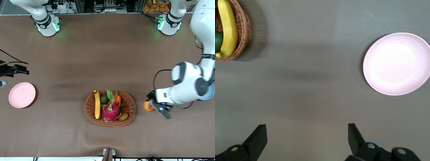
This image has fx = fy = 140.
sideways offset the pink plate at <397, 64> vs gripper
(Unit: cm) Tell me briefly.

Something like 26.7 centimetres to the right.

How much more must the gripper move forward for its fingers to be level with the pink plate at <397, 64>, in cm? Tell me briefly.

27.6 centimetres forward.

